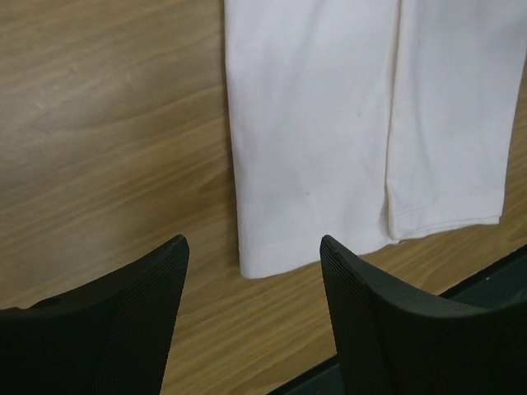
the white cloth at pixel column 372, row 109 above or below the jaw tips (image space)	Above.
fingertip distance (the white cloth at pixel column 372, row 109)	14.0 cm.
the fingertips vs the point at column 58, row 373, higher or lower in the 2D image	Higher.
